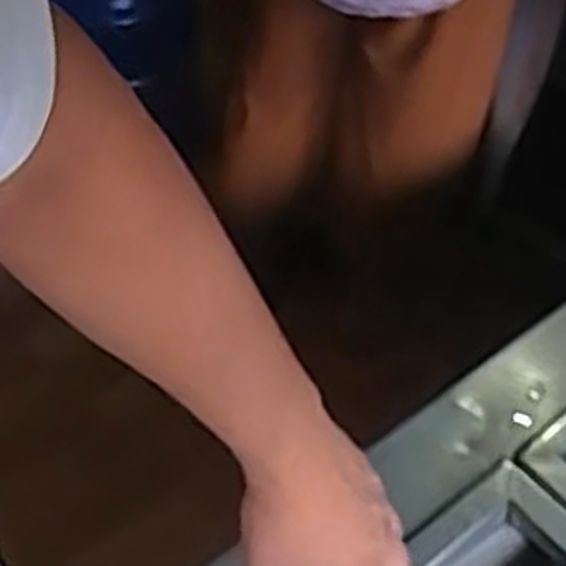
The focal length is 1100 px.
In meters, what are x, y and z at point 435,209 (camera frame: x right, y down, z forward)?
(0.234, -0.113, 1.683)

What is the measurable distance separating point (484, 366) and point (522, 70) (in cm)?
68.2

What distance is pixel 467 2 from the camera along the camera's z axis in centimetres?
129.5

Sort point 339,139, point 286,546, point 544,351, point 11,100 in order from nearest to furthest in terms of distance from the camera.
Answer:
point 11,100
point 286,546
point 544,351
point 339,139

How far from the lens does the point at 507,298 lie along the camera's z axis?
1691 mm

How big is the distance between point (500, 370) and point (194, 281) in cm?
50.1

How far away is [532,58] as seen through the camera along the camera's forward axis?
4.861 feet

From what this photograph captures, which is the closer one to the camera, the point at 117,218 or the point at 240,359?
the point at 117,218

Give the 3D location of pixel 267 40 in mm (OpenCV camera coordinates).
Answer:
(-22, -357, 1624)

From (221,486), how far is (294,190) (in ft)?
1.57

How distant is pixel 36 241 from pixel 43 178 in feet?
0.11

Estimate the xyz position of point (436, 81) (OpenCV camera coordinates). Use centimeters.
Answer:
(20.2, -26.5, 143.4)

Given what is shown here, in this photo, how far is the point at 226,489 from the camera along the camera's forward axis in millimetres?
1749

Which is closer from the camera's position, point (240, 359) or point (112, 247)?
point (112, 247)

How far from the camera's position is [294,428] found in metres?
0.55

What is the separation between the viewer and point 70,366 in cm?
177.6

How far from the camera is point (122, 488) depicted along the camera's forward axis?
1.78m

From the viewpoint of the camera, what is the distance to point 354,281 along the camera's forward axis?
5.835 ft

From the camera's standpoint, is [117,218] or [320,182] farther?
[320,182]

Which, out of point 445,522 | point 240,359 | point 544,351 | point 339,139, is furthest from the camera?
point 339,139

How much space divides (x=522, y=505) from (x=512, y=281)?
0.88m

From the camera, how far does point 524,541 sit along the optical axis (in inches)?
32.92

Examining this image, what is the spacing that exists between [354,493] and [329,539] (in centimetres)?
2.9
